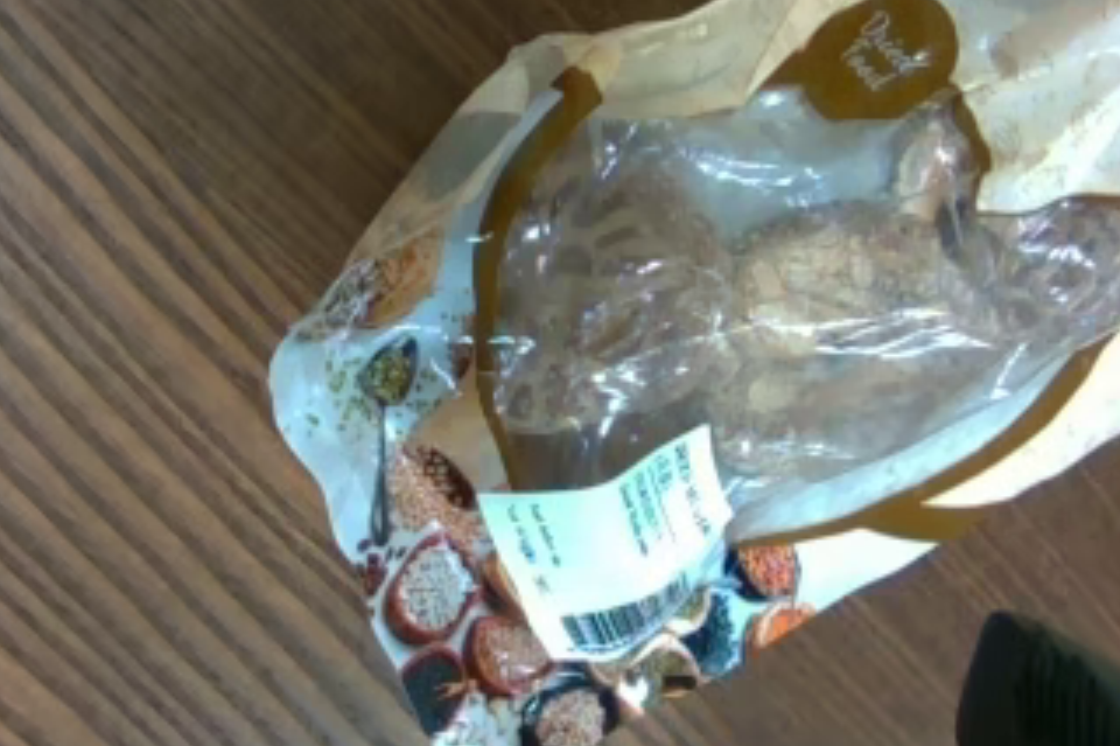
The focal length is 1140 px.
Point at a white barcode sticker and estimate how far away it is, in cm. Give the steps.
Position in the image: (600, 548)
Opposite edges: (514, 584), (725, 520)
Apparent size = √((725 - 514)² + (584 - 520)²) = 220 px
True size ≈ 3.7 cm
Distance = focal length · true size / apparent size = 1140 · 3.7 / 220 = 19.2 cm
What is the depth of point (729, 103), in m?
0.17
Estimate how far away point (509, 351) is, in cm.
16.5
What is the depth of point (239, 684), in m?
0.21
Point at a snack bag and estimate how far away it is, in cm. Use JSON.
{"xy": [841, 236], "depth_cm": 16.8}
